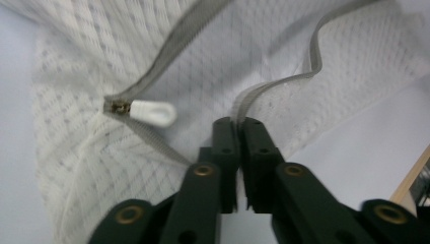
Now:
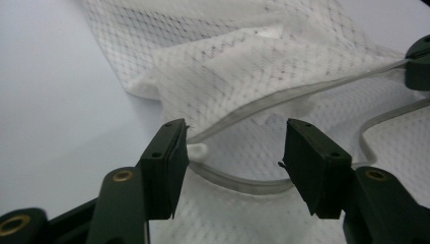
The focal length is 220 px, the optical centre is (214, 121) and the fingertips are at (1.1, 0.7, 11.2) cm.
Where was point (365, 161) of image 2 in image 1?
[310, 70]
